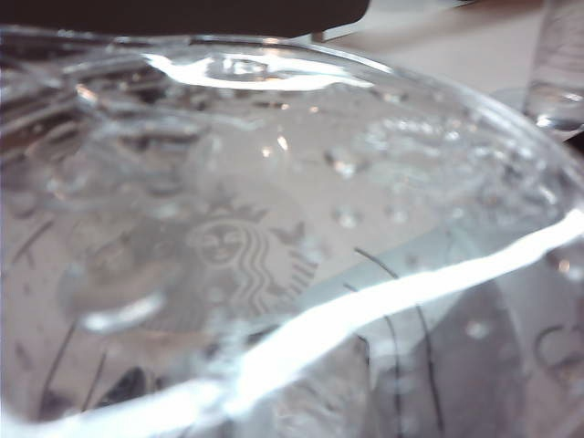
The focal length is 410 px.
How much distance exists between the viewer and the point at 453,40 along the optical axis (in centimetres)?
68.9

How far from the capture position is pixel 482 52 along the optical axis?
64.3 cm

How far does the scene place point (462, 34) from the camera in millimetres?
713

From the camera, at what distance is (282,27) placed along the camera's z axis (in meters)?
0.630

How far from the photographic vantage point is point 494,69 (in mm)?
589

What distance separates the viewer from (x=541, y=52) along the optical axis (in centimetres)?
41.6

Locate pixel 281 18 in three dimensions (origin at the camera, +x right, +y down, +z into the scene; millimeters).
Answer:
(-27, -300, 620)

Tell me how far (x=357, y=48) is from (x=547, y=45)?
0.327 m

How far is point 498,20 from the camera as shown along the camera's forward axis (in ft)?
2.512

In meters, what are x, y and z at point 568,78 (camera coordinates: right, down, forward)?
(0.256, -0.135, 0.396)

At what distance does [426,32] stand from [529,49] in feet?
0.559

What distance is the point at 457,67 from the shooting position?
60.0cm

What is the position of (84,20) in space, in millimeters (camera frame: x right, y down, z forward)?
(-250, -232, 483)

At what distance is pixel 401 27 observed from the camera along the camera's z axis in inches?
29.57
